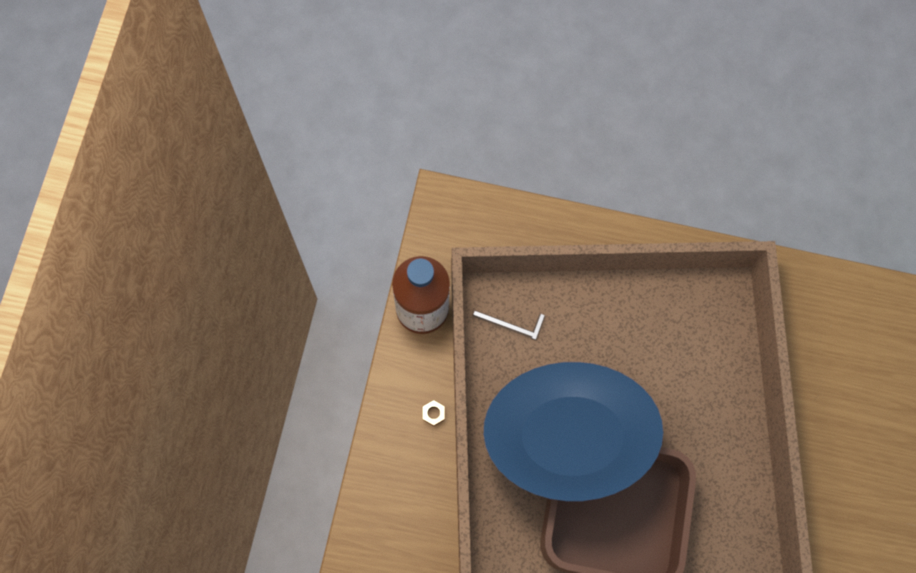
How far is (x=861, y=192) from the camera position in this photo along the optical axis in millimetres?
2401

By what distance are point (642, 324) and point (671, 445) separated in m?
0.156

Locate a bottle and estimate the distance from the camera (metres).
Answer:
(421, 294), 1.254 metres

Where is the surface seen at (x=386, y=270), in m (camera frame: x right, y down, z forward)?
(-0.154, -0.034, 2.331)

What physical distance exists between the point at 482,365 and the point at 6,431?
61.3 centimetres

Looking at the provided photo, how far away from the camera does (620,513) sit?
1318 mm

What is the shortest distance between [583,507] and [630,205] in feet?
3.848

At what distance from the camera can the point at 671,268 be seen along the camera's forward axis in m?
1.408

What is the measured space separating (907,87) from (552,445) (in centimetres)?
163.8

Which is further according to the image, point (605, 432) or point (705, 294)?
point (705, 294)

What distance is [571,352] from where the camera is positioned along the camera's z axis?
54.14 inches

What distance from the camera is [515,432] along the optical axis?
1.287 m

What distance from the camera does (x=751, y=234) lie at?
2369 millimetres

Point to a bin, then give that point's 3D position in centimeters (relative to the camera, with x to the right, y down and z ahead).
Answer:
(626, 524), at (20.4, 28.8, 131.5)

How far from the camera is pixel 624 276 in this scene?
4.606ft

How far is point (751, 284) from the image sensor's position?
1.404m

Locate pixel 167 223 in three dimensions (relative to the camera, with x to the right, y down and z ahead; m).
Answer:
(-0.324, -0.070, 1.212)

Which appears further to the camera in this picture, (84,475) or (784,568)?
(784,568)

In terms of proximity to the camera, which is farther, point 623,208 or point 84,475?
point 623,208
